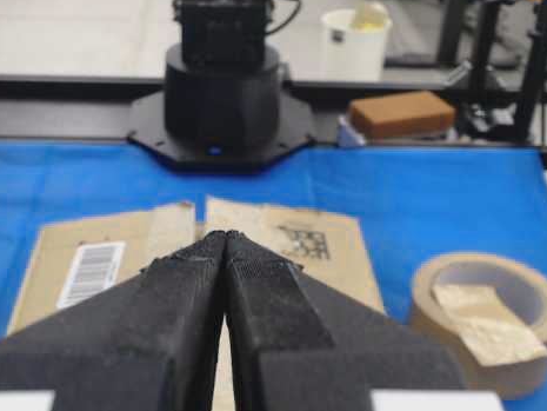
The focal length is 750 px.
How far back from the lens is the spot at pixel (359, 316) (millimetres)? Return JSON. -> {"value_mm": 91}
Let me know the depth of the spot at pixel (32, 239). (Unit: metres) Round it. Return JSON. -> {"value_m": 0.63}
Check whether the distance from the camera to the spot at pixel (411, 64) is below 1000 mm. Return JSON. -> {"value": false}
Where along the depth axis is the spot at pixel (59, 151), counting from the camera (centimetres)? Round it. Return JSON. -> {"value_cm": 75}
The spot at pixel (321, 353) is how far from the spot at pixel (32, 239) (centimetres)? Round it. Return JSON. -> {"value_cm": 59}
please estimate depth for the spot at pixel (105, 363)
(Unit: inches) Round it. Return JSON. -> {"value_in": 3}
